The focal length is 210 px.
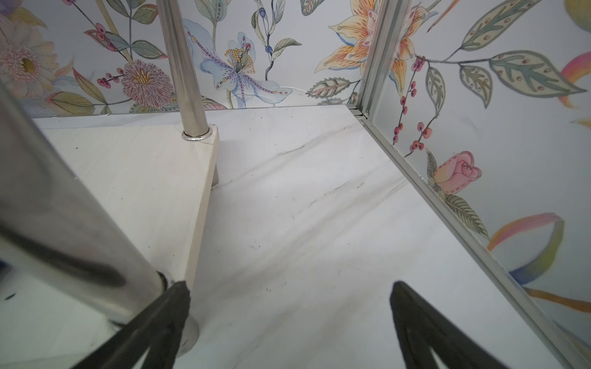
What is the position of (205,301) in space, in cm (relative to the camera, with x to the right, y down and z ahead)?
(-6.6, 9.7, 16.7)

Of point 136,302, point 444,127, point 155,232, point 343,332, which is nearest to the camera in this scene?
point 136,302

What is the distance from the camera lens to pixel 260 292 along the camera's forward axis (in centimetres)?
17.4

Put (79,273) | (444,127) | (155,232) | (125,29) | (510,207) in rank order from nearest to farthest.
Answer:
1. (79,273)
2. (155,232)
3. (510,207)
4. (444,127)
5. (125,29)

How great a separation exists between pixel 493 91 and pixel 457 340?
305mm

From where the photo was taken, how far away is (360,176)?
28.7cm

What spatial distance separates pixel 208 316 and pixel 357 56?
48.9 centimetres

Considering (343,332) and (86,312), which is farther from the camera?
(343,332)

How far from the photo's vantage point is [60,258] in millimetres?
64

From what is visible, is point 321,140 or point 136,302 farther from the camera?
point 321,140

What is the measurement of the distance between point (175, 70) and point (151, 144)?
7.5cm

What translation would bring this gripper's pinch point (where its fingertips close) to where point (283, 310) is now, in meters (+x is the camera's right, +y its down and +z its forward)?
(-0.003, 0.052, 0.072)

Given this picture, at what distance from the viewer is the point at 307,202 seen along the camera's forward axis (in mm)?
250

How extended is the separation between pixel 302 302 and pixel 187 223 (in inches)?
4.31

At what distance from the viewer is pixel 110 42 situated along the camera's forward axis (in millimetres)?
365

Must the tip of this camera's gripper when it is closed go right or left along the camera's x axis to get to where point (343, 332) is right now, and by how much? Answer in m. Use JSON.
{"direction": "right", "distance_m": 0.044}

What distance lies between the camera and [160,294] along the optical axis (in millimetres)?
105

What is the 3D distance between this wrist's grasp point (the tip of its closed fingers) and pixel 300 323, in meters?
0.089

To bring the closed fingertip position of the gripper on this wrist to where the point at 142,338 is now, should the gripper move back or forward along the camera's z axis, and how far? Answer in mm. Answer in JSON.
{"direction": "back", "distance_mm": 28}

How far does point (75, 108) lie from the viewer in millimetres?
410

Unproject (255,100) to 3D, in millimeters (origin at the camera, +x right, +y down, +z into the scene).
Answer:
(-72, -156, 466)

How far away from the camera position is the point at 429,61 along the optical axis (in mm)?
332

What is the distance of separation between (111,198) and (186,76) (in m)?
0.111

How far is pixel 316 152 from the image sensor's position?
0.321m

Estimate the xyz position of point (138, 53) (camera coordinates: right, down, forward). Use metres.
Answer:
(-0.276, -0.209, 0.383)

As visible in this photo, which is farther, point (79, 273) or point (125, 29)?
point (125, 29)

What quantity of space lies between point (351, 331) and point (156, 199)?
6.97 inches
